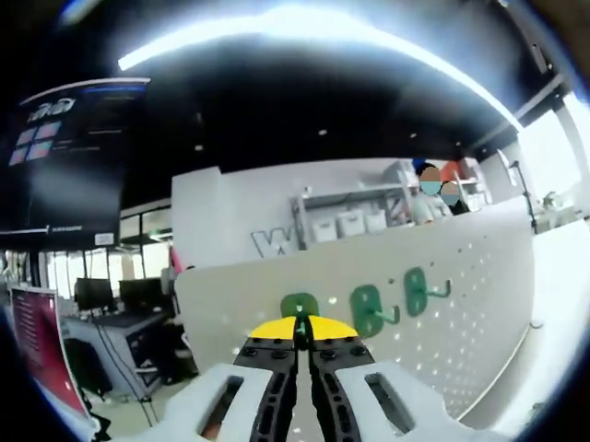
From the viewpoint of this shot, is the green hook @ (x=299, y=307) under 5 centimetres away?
no
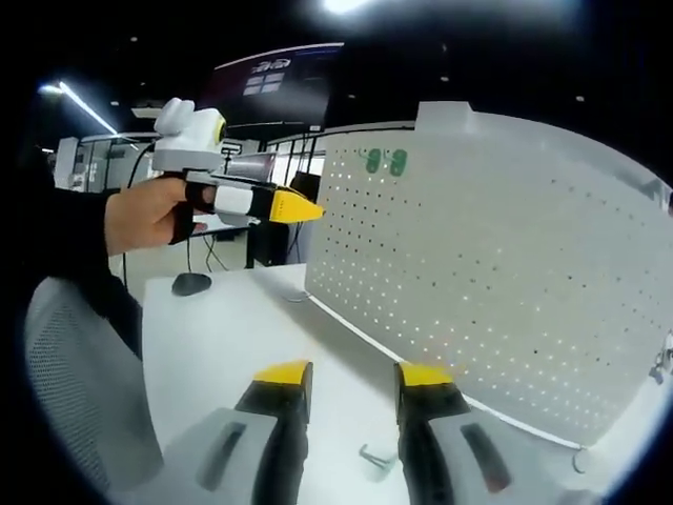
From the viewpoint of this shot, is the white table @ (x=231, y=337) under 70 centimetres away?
yes
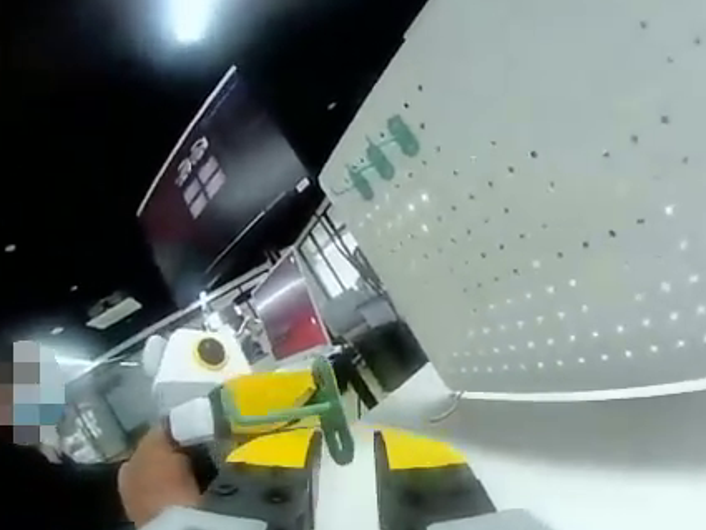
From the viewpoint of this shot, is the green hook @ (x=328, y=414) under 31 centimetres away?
yes
